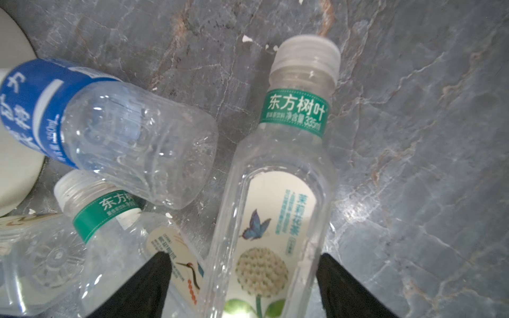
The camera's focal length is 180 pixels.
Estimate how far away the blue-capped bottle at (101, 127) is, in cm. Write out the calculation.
Actual size ≈ 5.4 cm
Edge pixels: (86, 169), (119, 80)
Size in pixels = sqrt((119 - 86)^2 + (169 - 80)^2) = 95 px
Depth = focal length * actual size / size in pixels = 180 * 5.4 / 95 = 10.2 cm
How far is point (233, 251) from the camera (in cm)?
8.7
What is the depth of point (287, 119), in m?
0.093
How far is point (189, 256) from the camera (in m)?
0.130
